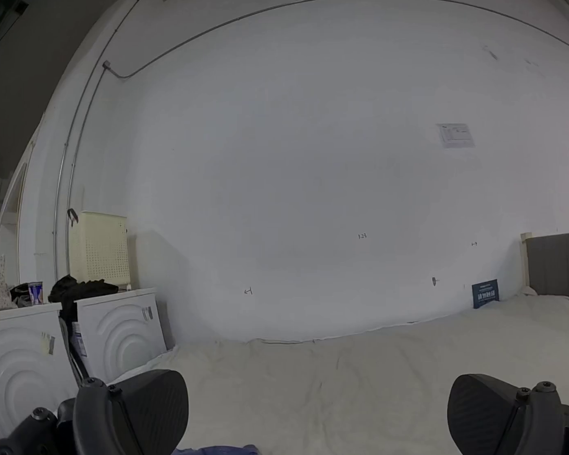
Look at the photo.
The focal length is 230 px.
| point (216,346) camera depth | 1017 millimeters |
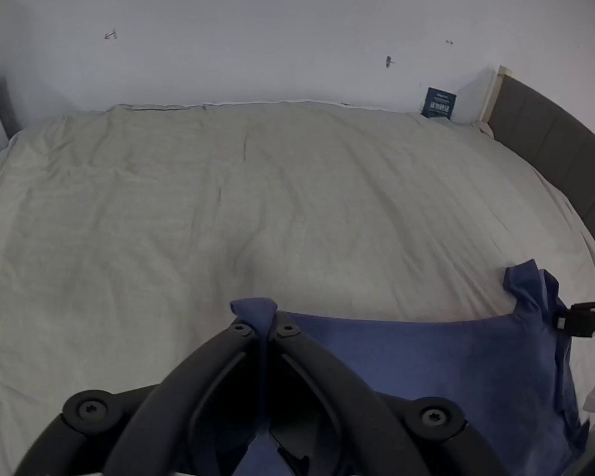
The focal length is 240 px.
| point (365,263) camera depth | 310 millimeters |
